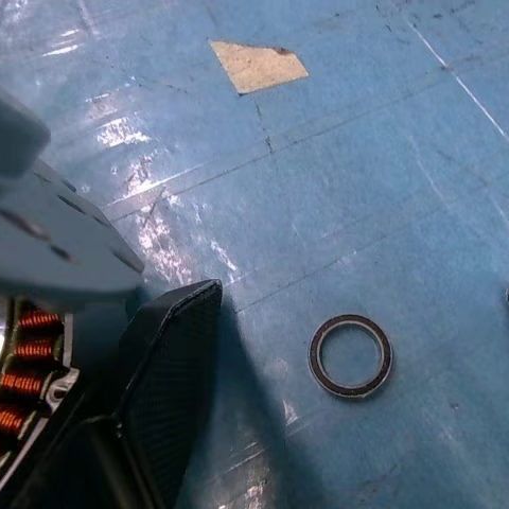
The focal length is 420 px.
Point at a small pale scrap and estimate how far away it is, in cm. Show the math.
Location: (252, 68)
Endpoints: (223, 66), (305, 76)
Size in pixels = √((305 - 223)² + (76 - 66)²) = 83 px
Real size ≈ 2.8 cm
Depth = focal length · real size / size in pixels = 420 · 2.8 / 83 = 14.2 cm
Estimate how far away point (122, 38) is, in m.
0.14
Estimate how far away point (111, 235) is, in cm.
10.2
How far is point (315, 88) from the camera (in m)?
0.14
